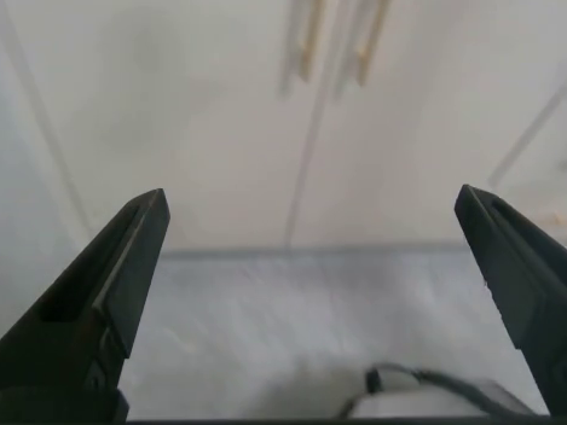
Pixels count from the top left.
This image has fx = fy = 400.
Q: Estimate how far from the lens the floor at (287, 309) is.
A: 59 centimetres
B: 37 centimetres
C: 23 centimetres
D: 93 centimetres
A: D
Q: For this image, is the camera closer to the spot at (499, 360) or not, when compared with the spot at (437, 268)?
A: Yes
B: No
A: A
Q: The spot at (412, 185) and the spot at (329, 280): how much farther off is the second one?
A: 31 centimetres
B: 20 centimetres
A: B
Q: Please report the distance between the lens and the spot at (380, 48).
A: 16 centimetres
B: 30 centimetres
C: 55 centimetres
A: C
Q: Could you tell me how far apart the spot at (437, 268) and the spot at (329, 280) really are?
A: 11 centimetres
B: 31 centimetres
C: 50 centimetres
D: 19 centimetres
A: B
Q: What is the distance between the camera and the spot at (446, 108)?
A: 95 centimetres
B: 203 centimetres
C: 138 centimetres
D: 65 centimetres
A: D
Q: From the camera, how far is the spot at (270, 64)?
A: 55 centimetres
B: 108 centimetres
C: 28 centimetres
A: A
